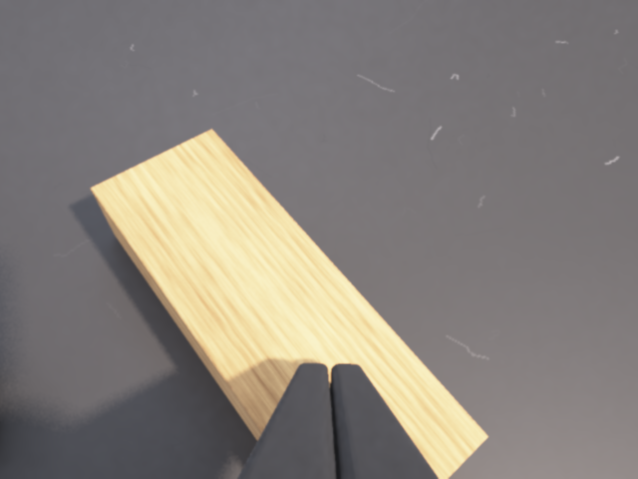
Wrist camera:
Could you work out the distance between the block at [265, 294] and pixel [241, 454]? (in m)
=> About 0.047 m, straight-line.
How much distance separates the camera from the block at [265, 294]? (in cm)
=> Close to 13.7 cm.
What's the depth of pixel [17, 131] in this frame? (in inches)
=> I'd say 7.7 in.
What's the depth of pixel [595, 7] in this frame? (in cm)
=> About 27.7 cm.
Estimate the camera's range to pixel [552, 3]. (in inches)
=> The camera is 10.8 in from pixel [552, 3].
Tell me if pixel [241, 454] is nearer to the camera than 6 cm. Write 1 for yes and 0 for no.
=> 0
